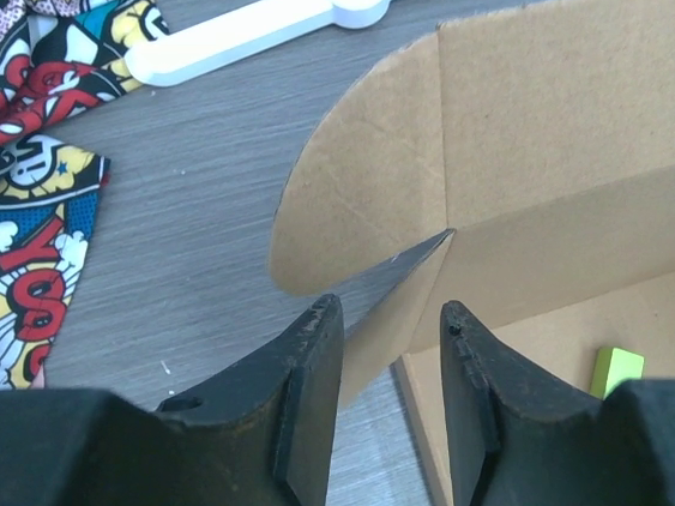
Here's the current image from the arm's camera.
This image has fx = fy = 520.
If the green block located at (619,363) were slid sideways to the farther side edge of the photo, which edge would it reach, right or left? left
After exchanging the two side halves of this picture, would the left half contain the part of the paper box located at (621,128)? yes
